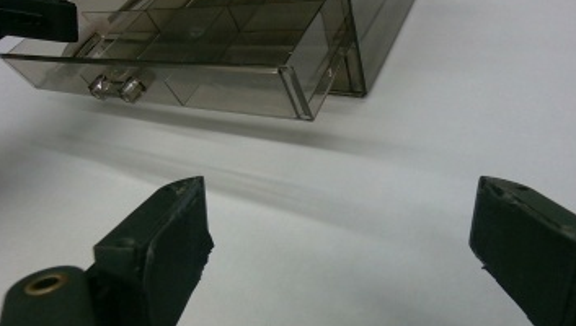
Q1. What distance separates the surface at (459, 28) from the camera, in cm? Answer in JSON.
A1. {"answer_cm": 22.5}

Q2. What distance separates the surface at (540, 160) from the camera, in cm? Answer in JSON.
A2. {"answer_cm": 14.7}

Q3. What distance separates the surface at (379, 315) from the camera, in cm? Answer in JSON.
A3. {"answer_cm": 12.7}

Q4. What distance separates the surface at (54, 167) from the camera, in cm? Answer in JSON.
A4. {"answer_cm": 25.5}

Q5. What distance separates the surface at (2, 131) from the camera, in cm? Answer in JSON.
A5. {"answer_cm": 31.3}

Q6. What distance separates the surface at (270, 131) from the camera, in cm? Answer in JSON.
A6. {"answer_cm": 21.3}

